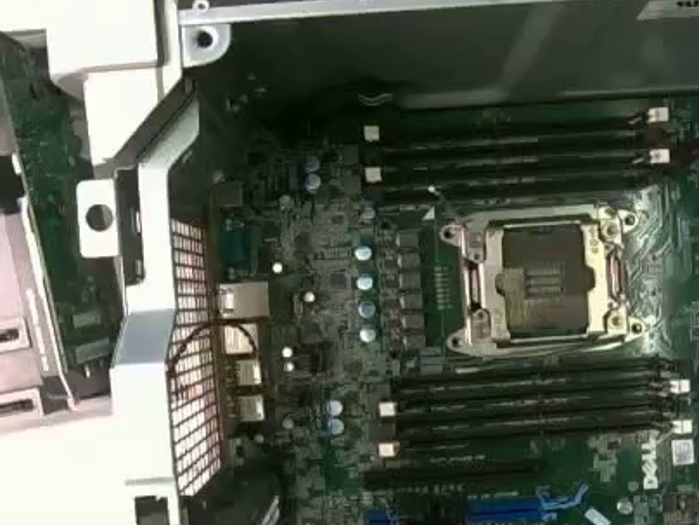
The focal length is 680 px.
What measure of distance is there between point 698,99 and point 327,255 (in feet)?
0.685

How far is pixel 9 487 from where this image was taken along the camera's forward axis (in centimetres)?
37.7

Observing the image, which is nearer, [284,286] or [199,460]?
[199,460]

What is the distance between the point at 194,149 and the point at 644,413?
256 mm

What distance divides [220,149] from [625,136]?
20.5 cm

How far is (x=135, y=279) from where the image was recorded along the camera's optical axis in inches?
8.85

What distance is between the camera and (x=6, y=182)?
36.7cm

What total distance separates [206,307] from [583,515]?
219mm

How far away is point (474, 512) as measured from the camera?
0.340 m

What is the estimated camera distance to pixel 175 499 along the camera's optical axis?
0.669 feet

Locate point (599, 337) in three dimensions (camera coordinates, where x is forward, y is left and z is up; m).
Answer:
(0.342, -0.129, -0.038)

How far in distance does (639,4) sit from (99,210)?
7.81 inches

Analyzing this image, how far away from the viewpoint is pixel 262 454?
35.1cm

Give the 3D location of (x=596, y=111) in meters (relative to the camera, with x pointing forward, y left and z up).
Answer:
(0.347, -0.127, 0.077)

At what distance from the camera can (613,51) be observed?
288mm

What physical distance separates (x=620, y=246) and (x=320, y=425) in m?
0.180

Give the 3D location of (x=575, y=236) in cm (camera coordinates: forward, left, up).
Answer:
(34.5, -11.6, 1.3)

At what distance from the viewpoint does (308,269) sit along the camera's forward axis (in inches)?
13.99

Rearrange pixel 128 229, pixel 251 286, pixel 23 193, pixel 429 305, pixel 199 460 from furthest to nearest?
pixel 23 193
pixel 429 305
pixel 251 286
pixel 199 460
pixel 128 229

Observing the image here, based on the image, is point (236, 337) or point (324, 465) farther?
point (324, 465)

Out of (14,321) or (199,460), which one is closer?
(199,460)

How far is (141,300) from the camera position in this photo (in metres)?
0.221

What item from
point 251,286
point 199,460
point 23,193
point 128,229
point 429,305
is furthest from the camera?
point 23,193
